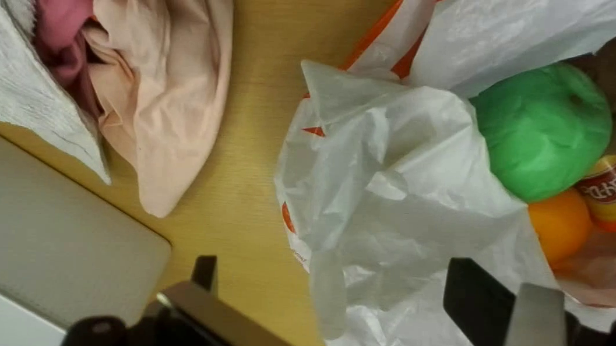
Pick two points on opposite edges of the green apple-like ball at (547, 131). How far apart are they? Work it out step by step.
Physical size ≈ 6.4 cm
Endpoints: (529, 71), (565, 189)
Apparent size = √((565 − 529)² + (189 − 71)²) = 123 px
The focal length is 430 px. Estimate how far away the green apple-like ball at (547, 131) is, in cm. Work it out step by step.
Distance from the camera = focal length × physical size / apparent size = 430 × 6.4 / 123 = 22.4 cm
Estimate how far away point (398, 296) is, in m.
0.23
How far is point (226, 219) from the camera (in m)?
0.46
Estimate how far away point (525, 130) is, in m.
0.22
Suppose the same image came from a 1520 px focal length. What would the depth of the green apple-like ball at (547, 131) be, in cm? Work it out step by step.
Distance from the camera = focal length × physical size / apparent size = 1520 × 6.4 / 123 = 79.1 cm
